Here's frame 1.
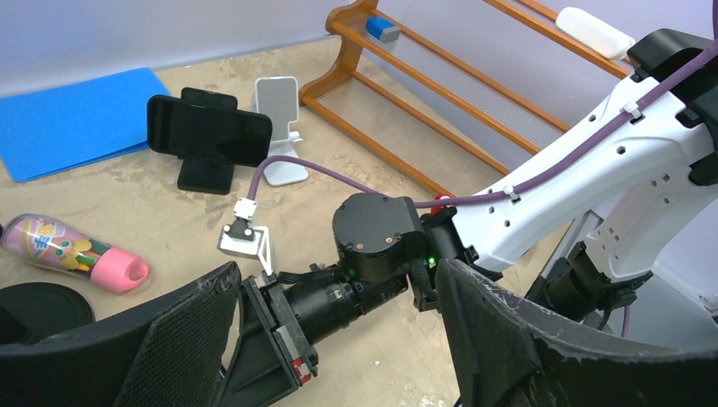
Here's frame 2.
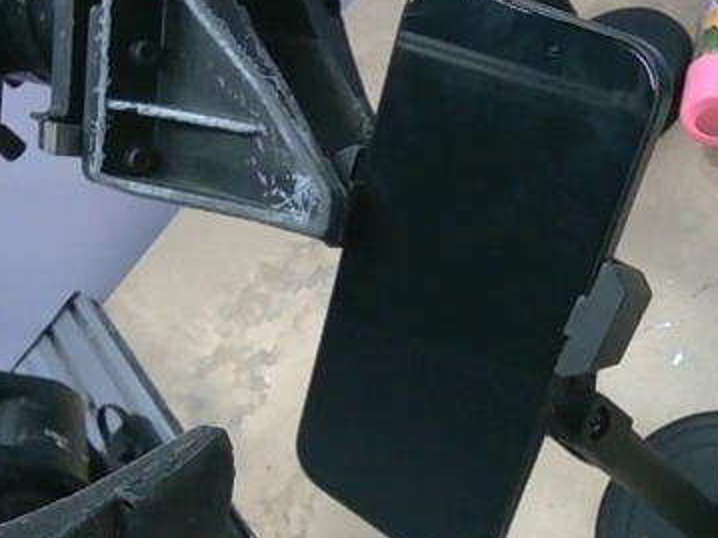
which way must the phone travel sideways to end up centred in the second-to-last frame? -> right
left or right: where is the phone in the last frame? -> right
